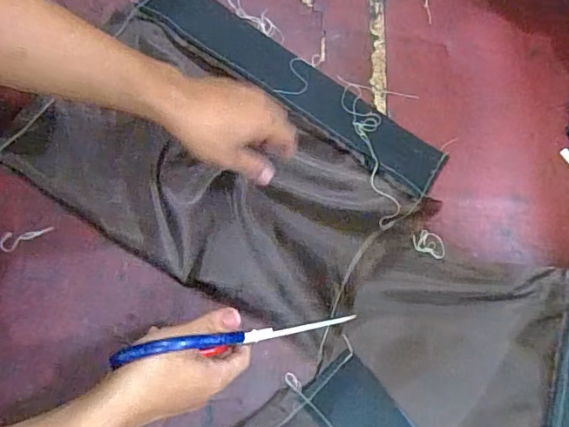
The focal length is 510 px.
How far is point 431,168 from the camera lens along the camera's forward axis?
609 mm

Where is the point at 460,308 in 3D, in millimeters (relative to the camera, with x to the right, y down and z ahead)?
(191, 102, 559)

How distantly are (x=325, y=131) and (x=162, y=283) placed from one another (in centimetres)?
24.9

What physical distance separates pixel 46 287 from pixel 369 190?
360 millimetres

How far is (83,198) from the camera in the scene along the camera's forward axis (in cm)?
56.0

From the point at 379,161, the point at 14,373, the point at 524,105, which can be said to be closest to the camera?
the point at 14,373

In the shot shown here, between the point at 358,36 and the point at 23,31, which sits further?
the point at 358,36

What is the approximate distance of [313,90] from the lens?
616 millimetres

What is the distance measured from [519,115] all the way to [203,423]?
1.716 ft

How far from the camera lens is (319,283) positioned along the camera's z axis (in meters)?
0.531

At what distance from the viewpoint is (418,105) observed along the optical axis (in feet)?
2.064

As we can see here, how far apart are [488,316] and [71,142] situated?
49.8 cm

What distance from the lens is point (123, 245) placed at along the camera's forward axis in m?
0.550

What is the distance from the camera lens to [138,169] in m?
0.565

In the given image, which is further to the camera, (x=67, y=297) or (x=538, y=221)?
(x=538, y=221)

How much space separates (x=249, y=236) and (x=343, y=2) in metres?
0.344

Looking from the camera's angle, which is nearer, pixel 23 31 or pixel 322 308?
pixel 23 31

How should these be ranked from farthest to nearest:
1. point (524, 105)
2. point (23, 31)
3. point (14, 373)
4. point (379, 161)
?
point (524, 105) > point (379, 161) > point (14, 373) > point (23, 31)

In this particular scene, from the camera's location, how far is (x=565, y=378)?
534 mm

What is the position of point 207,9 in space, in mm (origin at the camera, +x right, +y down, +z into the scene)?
(-97, -259, 643)

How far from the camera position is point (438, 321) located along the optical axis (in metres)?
0.552

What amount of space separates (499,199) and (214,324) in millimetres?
382

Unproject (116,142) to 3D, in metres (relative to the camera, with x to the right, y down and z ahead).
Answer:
(-0.188, -0.080, 0.572)
